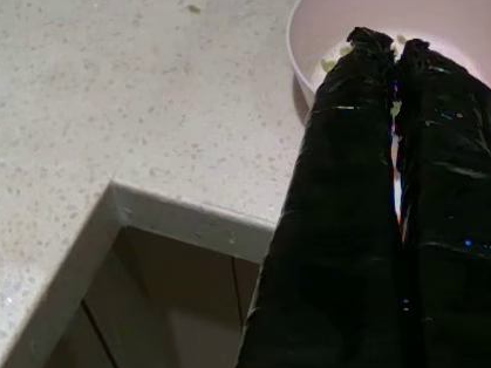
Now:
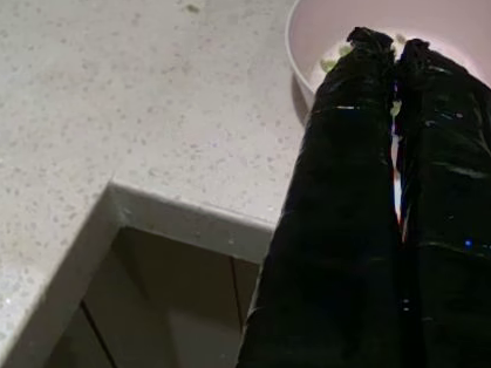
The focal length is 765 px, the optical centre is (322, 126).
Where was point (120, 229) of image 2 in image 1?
[121, 228]
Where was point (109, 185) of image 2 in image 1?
[110, 185]
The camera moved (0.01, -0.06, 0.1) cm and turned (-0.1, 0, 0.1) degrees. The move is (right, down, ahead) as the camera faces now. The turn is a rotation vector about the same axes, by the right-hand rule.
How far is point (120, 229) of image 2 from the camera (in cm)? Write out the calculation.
Same point in image 1: (121, 228)
Lens distortion: small
Without the rotation = (121, 228) rotated by (0.1, 0, -0.1) degrees = (121, 227)
Disparity in y = 227 - 229 = -2 px, too small to triangulate
Depth by eye ≈ 38.8 cm
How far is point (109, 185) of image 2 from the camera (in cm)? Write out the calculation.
Same point in image 1: (110, 185)
Lens distortion: small
Without the rotation = (110, 185) rotated by (0.1, 0, -0.1) degrees = (110, 184)
Disparity in x = 110 - 109 = 1 px, too small to triangulate
Depth by eye ≈ 37.0 cm
